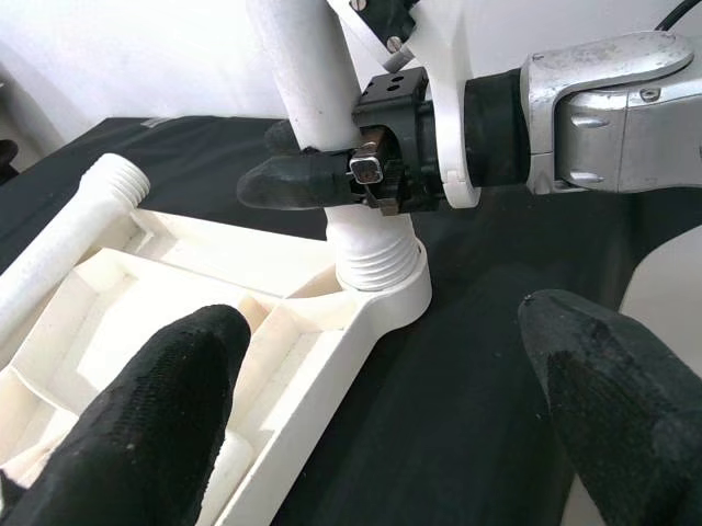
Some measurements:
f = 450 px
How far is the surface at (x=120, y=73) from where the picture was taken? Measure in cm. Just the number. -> 74.7
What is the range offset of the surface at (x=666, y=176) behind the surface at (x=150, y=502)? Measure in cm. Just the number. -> 10.9
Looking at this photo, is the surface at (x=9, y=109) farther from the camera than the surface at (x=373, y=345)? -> Yep.
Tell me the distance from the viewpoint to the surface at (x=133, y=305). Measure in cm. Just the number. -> 38.7
